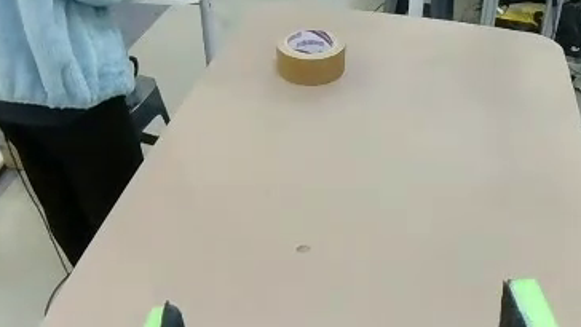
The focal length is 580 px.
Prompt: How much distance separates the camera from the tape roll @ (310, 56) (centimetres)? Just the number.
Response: 87.0

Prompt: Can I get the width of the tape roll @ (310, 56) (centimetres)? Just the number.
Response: 10.6

